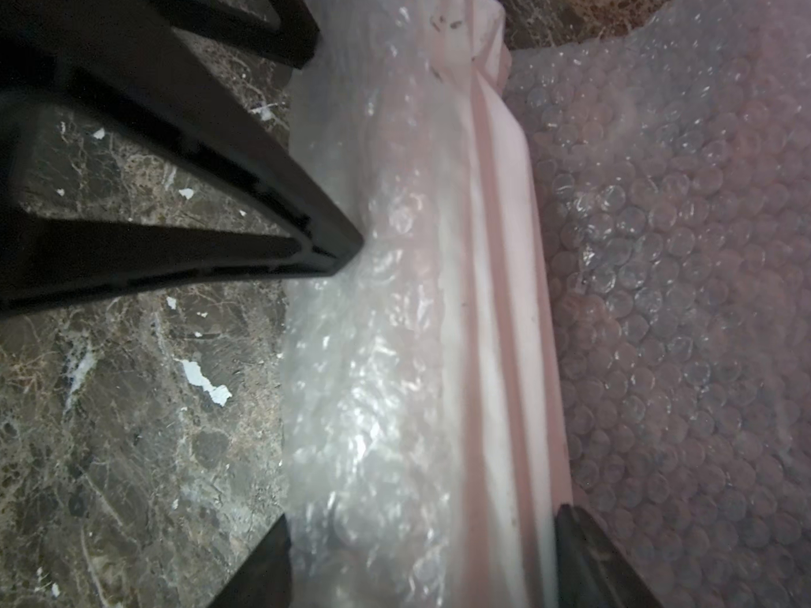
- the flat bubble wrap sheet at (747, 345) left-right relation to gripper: right
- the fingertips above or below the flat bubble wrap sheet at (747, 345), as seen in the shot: below
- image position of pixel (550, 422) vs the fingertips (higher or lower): higher
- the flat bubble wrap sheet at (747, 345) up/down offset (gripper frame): up by 0.009 m
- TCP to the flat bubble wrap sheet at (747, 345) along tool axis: 0.069 m
